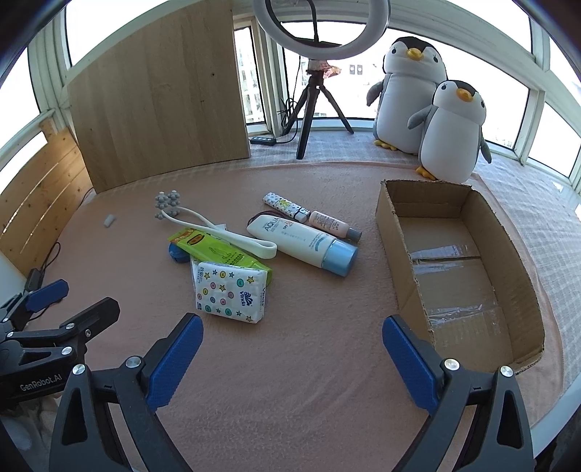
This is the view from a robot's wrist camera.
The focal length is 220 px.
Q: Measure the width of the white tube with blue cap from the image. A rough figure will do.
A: 4 cm.
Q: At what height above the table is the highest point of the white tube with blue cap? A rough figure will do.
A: 3 cm.
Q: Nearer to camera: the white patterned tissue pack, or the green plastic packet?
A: The white patterned tissue pack.
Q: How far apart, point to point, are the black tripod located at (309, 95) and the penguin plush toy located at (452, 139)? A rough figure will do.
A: 29 cm.
